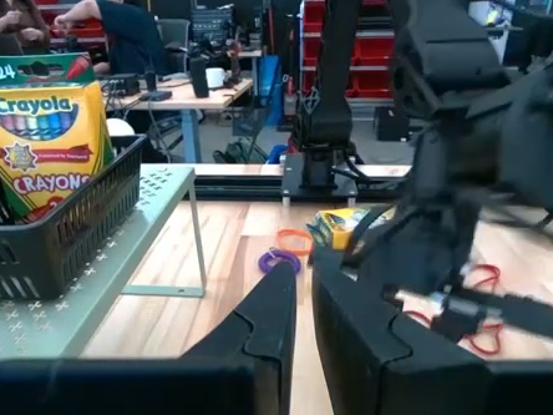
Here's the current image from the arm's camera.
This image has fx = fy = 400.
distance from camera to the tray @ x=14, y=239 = 18 centimetres
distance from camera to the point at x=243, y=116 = 233 centimetres
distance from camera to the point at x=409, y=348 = 6 centimetres
